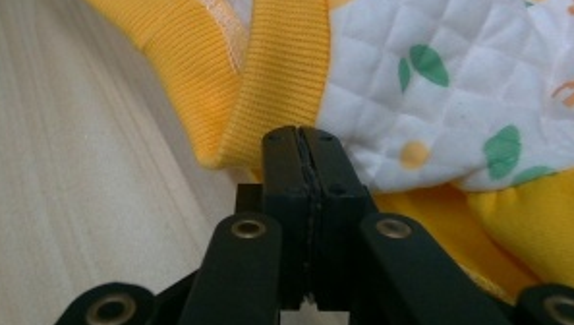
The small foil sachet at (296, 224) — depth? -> The camera can't see the small foil sachet from here.
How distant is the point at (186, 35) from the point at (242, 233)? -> 6.4 cm
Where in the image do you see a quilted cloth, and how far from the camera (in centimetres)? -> (480, 20), 11.4 cm
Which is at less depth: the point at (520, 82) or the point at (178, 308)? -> the point at (178, 308)
